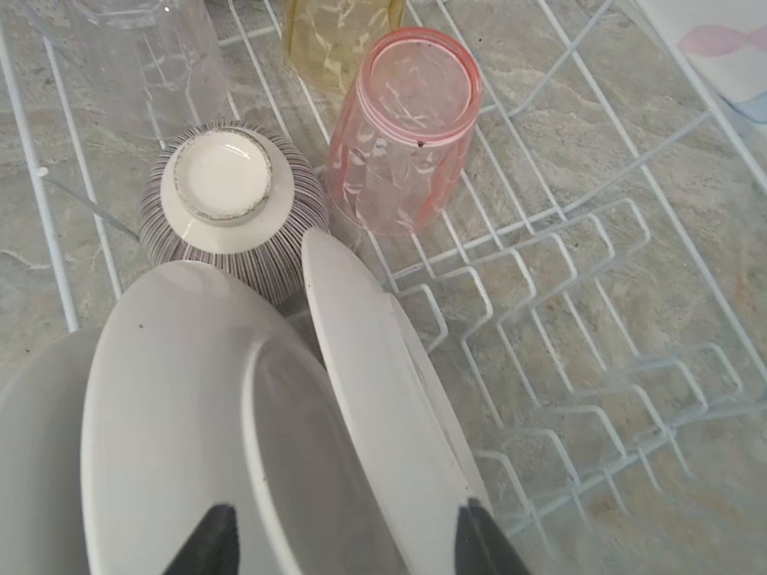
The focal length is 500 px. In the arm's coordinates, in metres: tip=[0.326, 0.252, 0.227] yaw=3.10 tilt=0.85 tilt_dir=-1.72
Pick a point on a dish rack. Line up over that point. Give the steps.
Dish rack: pixel (732, 481)
Spot straight below the gripper: (297, 483)
Gap right in the picture ≈ 0.274 m
Gap up in the picture ≈ -0.004 m
Picture right, in the arm's axes = (cos(yaw), sin(yaw)) = (cos(3.10), sin(3.10)) = (-0.999, 0.042)
Picture up, in the arm's axes = (-sin(yaw), cos(yaw)) = (-0.042, -0.999)
Move = gap right × picture right + gap up × picture up = 0.274 × (-0.999, 0.042) + (-0.004) × (-0.042, -0.999) = (-0.274, 0.016) m
Target = tip + move = (0.326, 0.252) + (-0.274, 0.016) = (0.052, 0.268) m
Length of the move = √((-0.274)² + 0.016²) = 0.274 m
Lined up before moving (within 0.02 m)? 0.274 ≥ 0.02, so no
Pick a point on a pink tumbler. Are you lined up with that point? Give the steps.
Pink tumbler: pixel (412, 106)
Spot straight below the gripper: (297, 483)
Gap right in the picture ≈ 0.047 m
Gap up in the picture ≈ 0.162 m
Picture right, in the arm's axes = (cos(yaw), sin(yaw)) = (cos(3.10), sin(3.10)) = (-0.999, 0.042)
Picture up, in the arm's axes = (-sin(yaw), cos(yaw)) = (-0.042, -0.999)
Move = gap right × picture right + gap up × picture up = 0.047 × (-0.999, 0.042) + 0.162 × (-0.042, -0.999) = (-0.054, -0.160) m
Target = tip + move = (0.326, 0.252) + (-0.054, -0.160) = (0.272, 0.092) m
Length of the move = √((-0.054)² + (-0.160)²) = 0.169 m
Lined up (within 0.02 m)? 0.169 ≥ 0.02, so no
